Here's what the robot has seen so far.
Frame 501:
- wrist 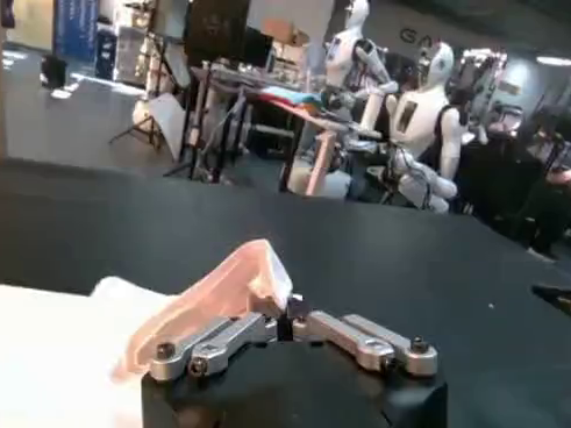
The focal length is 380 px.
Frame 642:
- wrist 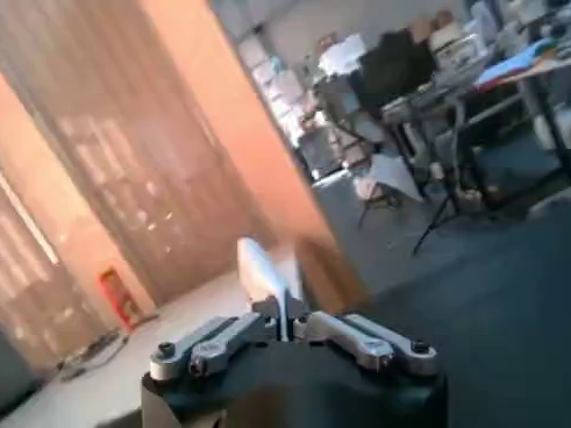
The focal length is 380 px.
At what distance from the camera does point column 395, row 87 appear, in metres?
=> 2.42 m
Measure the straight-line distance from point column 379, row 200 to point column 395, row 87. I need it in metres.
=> 1.81 m
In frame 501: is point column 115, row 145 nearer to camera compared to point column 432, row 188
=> no
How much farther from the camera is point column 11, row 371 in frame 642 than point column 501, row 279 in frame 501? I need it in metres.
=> 0.53 m
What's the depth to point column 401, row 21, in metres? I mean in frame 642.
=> 5.96 m
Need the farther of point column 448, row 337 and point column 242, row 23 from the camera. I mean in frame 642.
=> point column 242, row 23
